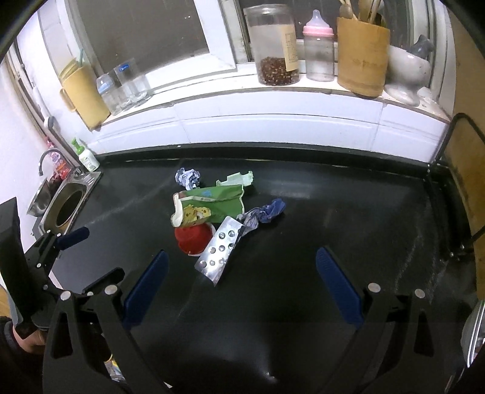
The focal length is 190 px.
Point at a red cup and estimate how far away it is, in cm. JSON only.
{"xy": [194, 238], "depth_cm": 30.1}
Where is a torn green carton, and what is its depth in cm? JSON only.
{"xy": [212, 203], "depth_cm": 30.2}
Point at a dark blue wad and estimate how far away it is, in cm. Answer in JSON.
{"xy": [267, 212], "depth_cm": 32.0}
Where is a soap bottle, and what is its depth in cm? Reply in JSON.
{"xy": [86, 156], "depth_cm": 56.8}
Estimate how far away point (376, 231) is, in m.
0.278
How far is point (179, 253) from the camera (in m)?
0.332
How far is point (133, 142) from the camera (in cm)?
51.5
